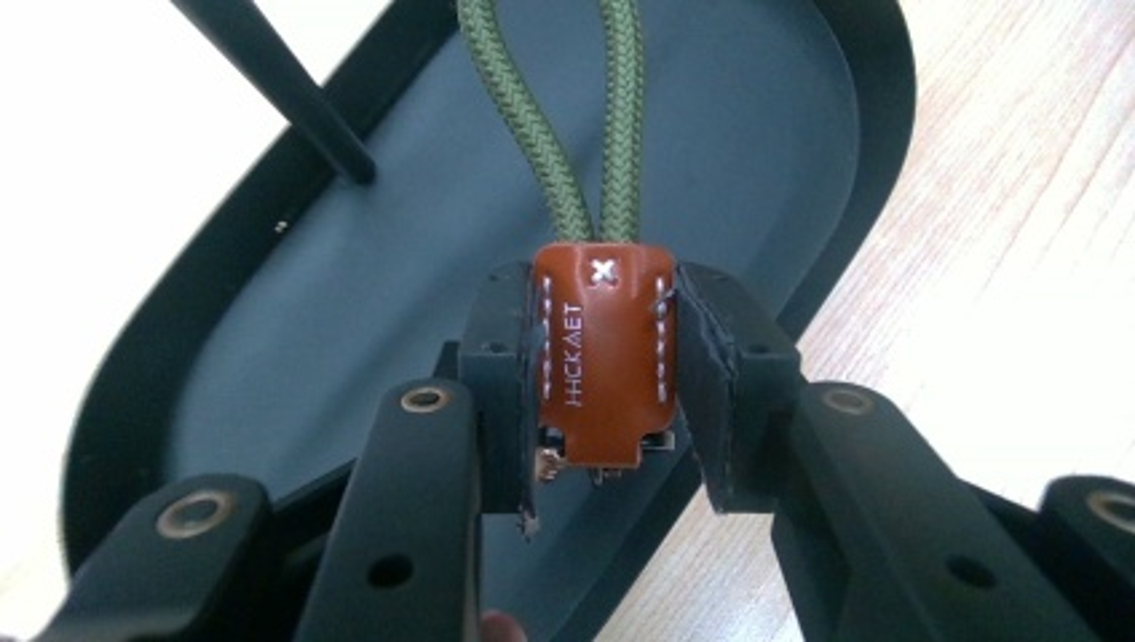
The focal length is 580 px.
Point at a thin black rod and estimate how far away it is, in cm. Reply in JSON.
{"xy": [274, 78], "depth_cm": 12.9}
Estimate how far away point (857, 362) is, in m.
0.190
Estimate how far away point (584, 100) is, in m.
0.199
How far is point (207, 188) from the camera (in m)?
0.193
